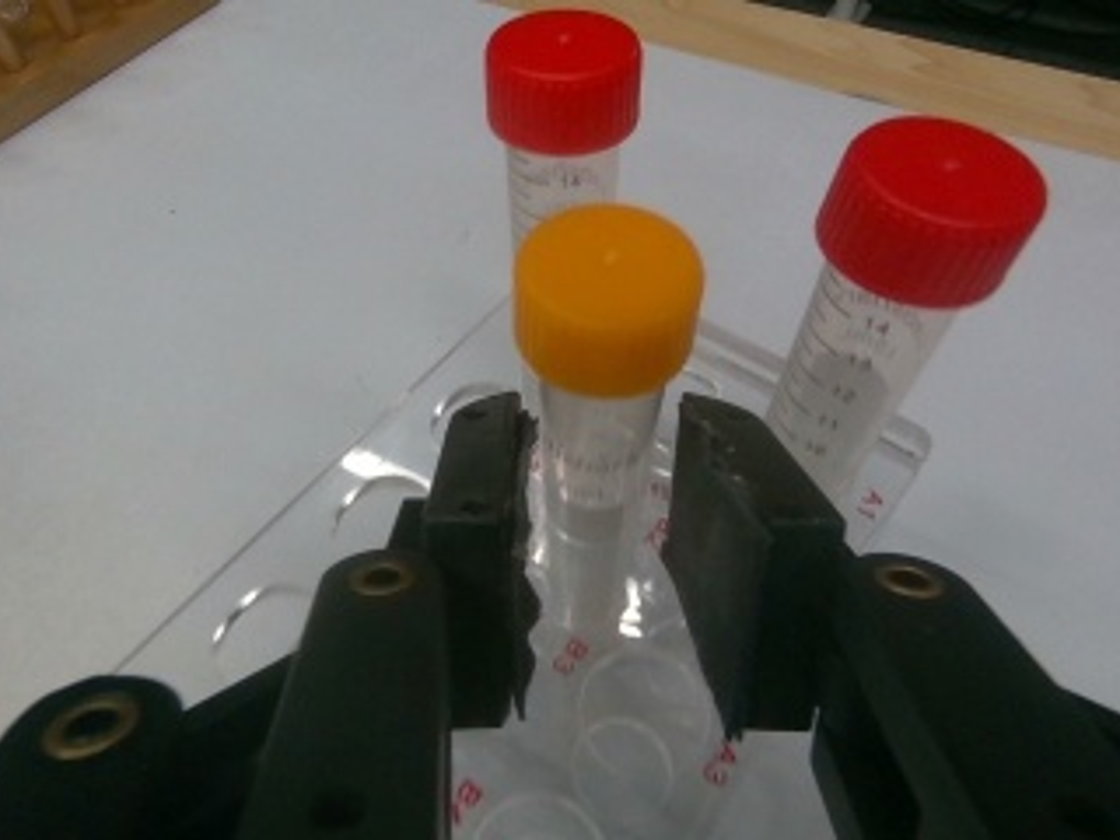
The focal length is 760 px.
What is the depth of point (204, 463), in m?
0.213
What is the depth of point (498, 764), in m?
0.101
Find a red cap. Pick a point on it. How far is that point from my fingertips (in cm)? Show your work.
Where the fingertips would meet: pixel (583, 463), depth ~ 11.2 cm
Red cap: pixel (565, 57), depth ~ 9.6 cm
Ahead = object depth - fingertip depth = 9.6 - 11.2 = -1.6 cm
Right of the fingertips ~ -0.4 cm
Down from the fingertips ~ -5.2 cm
Straight-line distance = sqrt(ahead**2 + right**2 + down**2) = sqrt((-1.6)**2 + (-0.4)**2 + (-5.2)**2) = 5.5 cm
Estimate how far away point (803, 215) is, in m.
0.266
